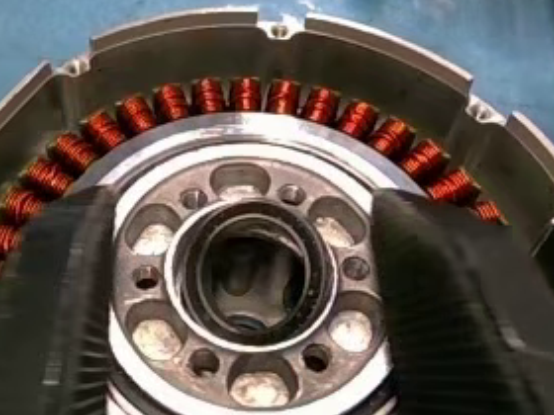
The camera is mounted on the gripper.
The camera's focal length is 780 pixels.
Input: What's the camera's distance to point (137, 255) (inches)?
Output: 4.0 in
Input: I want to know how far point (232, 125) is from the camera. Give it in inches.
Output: 4.6 in
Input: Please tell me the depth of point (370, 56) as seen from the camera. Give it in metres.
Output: 0.126 m
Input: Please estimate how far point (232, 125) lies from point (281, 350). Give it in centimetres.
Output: 3.6 cm
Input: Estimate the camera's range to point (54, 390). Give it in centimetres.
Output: 6.0 cm
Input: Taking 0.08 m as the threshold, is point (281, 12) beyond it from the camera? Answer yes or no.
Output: Yes
